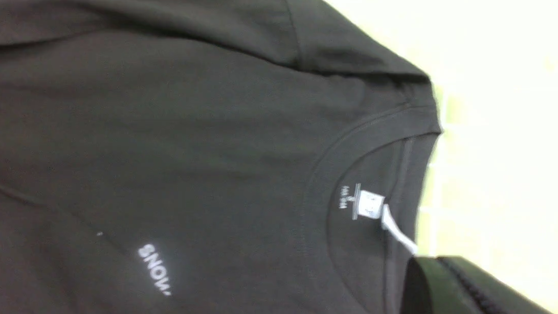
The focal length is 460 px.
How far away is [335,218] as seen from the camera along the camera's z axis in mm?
346

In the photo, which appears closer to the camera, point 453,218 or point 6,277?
point 6,277

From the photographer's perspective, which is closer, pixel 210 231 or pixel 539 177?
pixel 210 231

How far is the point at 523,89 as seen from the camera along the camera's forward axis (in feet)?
1.559

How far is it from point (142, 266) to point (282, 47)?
7.92 inches

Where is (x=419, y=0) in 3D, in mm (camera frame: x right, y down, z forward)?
(137, -153, 464)

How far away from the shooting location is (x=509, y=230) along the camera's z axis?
0.416 meters

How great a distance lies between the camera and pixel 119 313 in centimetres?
28.8

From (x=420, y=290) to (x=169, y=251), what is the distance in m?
0.238

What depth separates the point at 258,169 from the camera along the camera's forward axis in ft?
1.115

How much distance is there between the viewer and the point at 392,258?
13.80 inches

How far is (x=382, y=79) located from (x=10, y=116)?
0.933ft

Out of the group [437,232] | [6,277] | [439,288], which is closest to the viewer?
[439,288]

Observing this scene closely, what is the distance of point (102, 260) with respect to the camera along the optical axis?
294mm

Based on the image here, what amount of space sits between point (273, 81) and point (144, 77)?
9.8cm

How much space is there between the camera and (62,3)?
33.0 cm

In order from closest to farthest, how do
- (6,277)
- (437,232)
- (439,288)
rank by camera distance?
1. (439,288)
2. (6,277)
3. (437,232)

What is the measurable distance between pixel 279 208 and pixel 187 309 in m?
0.093

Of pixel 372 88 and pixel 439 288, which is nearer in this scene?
pixel 439 288

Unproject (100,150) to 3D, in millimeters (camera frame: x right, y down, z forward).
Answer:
(-120, -5, 312)

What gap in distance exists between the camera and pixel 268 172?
1.120ft

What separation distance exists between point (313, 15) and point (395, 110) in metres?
0.106

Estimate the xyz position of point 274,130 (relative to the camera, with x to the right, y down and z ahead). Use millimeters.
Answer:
(-4, -20, 353)
